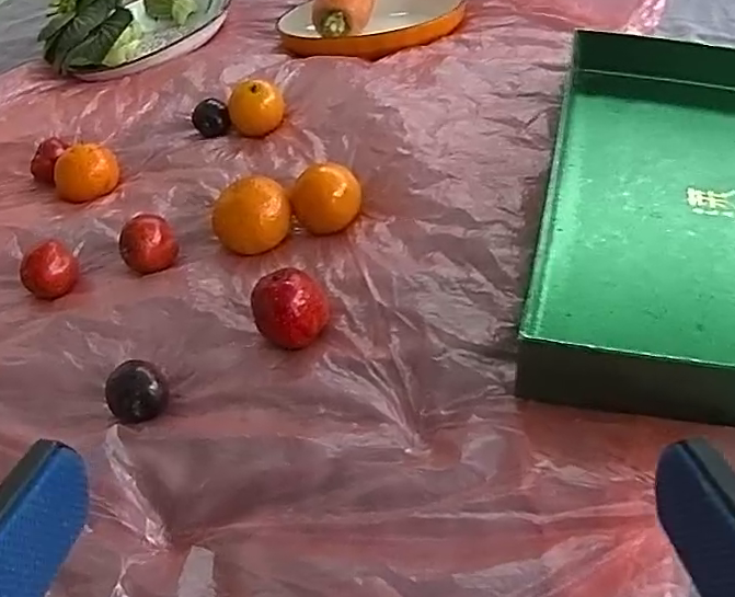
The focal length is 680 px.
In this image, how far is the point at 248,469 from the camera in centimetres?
24.9

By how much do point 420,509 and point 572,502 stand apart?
0.052 meters

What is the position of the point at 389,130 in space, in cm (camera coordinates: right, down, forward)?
(1.3, -9.9, 39.3)

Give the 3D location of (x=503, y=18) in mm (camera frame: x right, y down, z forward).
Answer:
(117, -240, 537)

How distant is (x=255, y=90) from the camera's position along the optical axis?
0.438 m

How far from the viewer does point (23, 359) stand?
12.10 inches

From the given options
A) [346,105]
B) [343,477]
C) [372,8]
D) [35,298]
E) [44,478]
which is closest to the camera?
[44,478]

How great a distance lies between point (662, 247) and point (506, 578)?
7.46 inches

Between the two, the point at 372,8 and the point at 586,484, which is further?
the point at 372,8

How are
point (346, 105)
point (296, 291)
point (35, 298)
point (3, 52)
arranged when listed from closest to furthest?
point (296, 291)
point (35, 298)
point (346, 105)
point (3, 52)

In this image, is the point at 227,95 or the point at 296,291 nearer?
the point at 296,291

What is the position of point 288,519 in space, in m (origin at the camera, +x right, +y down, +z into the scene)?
(-0.028, 0.079, 0.231)

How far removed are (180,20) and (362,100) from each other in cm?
36.7

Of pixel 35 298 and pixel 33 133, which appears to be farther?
pixel 33 133

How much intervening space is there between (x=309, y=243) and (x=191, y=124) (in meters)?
0.182

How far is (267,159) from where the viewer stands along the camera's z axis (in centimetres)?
41.4

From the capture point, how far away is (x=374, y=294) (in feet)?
1.015

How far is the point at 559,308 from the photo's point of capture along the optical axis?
11.48 inches

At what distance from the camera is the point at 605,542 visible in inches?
7.79

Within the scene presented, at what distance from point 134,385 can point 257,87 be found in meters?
0.244

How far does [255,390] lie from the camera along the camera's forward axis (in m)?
0.279

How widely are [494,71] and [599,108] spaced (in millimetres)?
82

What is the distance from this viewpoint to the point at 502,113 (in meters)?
0.410
